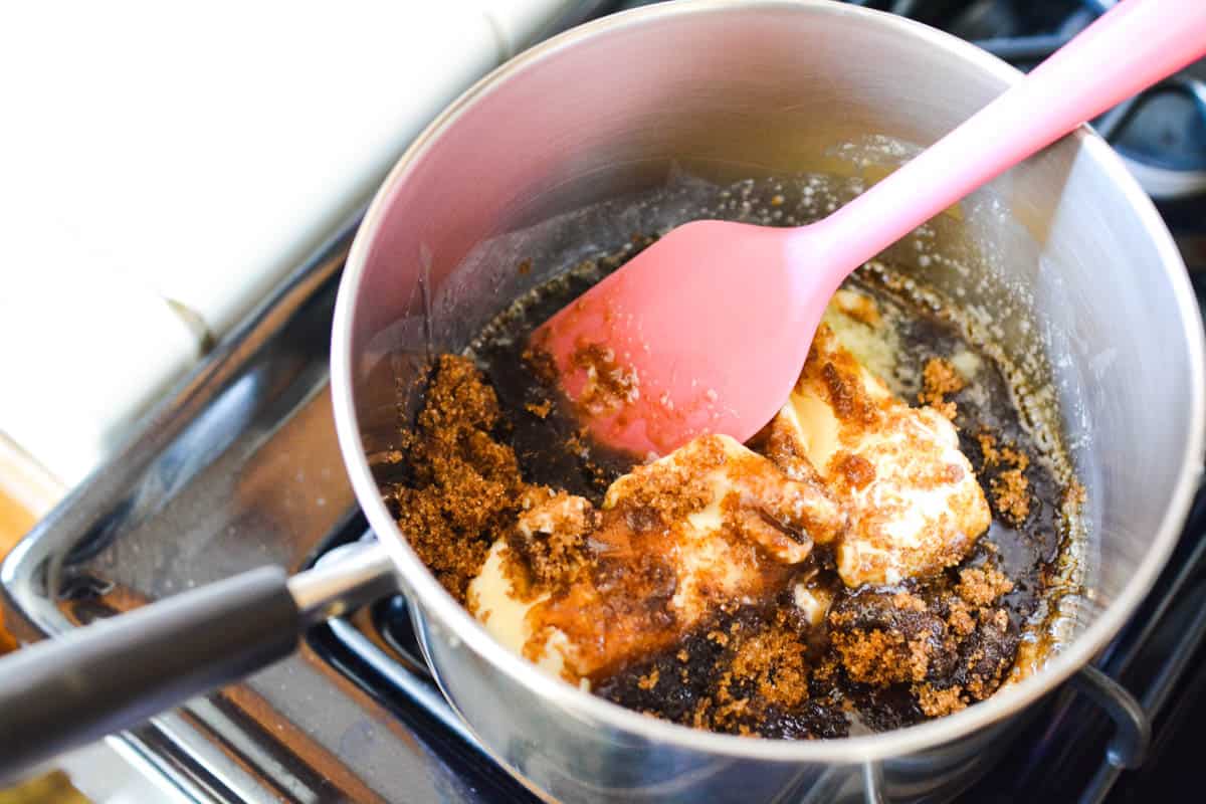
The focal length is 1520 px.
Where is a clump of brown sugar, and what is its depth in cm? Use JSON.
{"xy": [457, 475], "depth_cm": 31.9}
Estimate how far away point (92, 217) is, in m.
0.30
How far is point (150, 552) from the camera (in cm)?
32.3
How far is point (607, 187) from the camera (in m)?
0.35
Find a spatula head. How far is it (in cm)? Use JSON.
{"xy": [688, 337], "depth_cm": 33.4}
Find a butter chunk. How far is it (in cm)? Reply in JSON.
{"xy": [659, 558], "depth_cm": 30.1}
